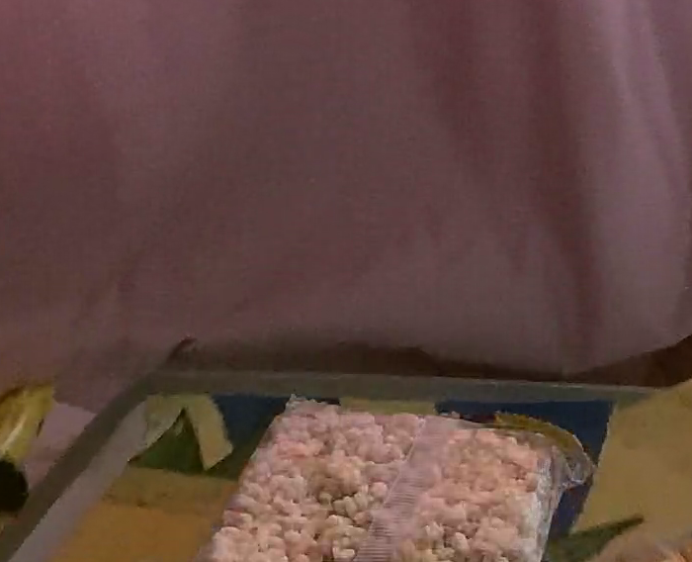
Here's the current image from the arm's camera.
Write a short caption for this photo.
A clear-wrapped block of pale, puffed pieces sits on a colourful tray beside pinkish fabric.
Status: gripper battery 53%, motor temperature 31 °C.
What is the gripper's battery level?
53%
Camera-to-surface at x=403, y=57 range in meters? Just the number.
0.488
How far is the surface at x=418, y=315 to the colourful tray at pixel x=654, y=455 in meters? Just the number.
0.186
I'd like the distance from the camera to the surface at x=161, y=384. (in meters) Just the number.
0.442
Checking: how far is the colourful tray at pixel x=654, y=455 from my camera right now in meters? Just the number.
0.357
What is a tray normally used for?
Carrying or serving items
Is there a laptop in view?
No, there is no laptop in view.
